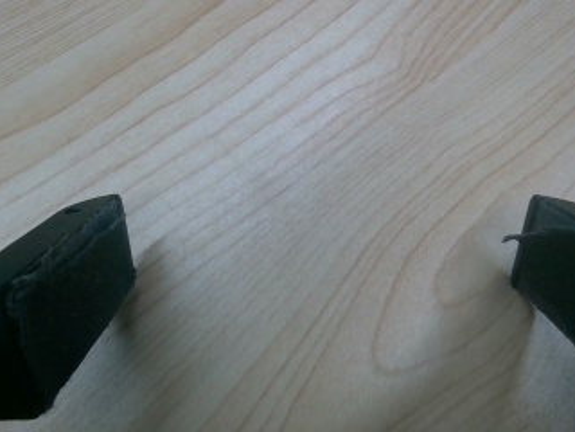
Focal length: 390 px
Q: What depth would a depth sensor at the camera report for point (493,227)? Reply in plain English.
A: Point (493,227) sits 10.4 cm from the camera.
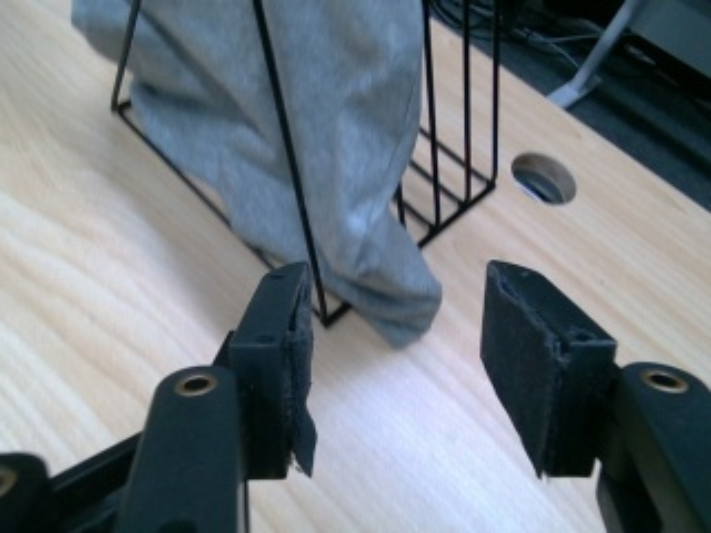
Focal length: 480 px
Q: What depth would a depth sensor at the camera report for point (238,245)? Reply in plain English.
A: Point (238,245) sits 26.1 cm from the camera.
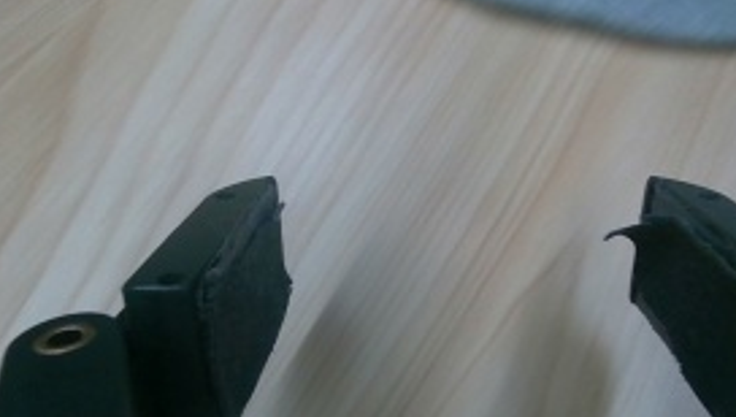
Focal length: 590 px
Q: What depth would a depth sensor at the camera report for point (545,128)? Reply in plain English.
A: Point (545,128) sits 13.7 cm from the camera.
